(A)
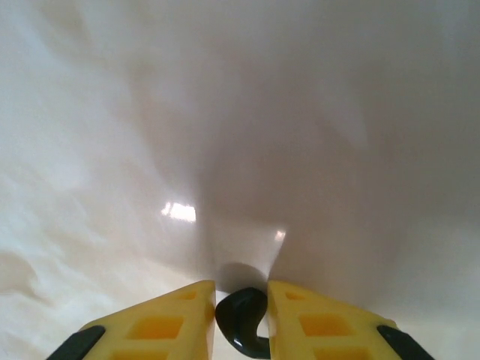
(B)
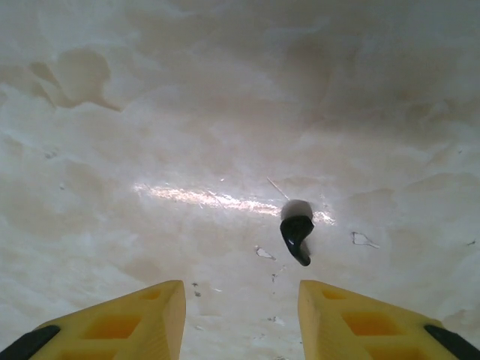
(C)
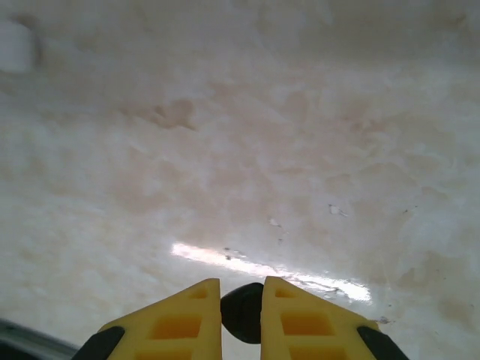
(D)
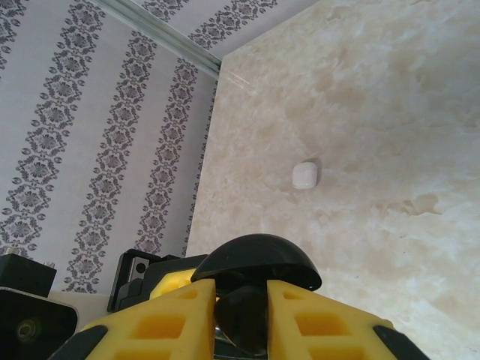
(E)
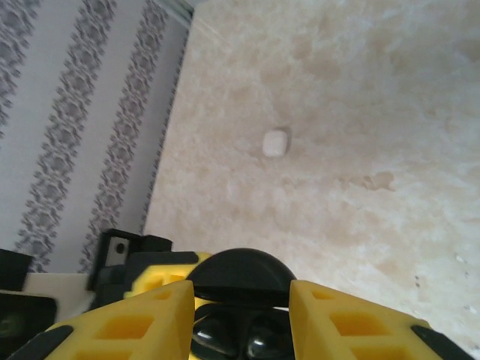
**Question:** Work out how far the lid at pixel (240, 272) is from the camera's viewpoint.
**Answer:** around 10.1 centimeters

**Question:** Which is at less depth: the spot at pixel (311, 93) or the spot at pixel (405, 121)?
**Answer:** the spot at pixel (405, 121)

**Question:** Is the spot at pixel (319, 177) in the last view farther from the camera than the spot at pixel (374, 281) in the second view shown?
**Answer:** yes

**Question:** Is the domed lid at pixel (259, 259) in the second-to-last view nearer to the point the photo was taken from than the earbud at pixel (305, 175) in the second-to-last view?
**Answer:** yes

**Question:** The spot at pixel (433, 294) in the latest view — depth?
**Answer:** around 34.5 centimeters

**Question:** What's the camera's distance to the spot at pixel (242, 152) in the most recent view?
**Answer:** around 57.4 centimeters

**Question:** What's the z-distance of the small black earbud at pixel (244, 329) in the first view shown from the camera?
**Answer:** around 9.1 centimeters

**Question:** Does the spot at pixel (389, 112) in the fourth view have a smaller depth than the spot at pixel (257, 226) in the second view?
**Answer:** no

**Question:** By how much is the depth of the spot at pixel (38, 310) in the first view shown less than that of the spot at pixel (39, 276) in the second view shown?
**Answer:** 7.6 centimeters

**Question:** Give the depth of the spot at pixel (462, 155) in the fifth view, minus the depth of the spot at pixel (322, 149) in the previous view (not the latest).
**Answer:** -14.8 centimeters

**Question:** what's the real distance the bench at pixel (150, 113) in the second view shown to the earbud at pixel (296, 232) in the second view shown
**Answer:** around 8.9 centimeters

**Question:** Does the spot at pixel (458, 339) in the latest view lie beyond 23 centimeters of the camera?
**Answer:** yes

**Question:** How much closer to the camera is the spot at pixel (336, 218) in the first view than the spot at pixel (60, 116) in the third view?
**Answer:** 22.4 centimeters

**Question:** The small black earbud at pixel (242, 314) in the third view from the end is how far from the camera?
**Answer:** around 9.1 centimeters

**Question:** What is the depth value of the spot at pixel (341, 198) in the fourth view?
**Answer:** around 45.2 centimeters

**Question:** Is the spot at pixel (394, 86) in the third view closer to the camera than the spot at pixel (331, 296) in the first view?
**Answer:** no

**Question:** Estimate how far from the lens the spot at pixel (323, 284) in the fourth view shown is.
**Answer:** around 43.9 centimeters

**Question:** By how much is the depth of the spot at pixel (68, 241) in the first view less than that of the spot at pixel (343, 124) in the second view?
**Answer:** 2.4 centimeters

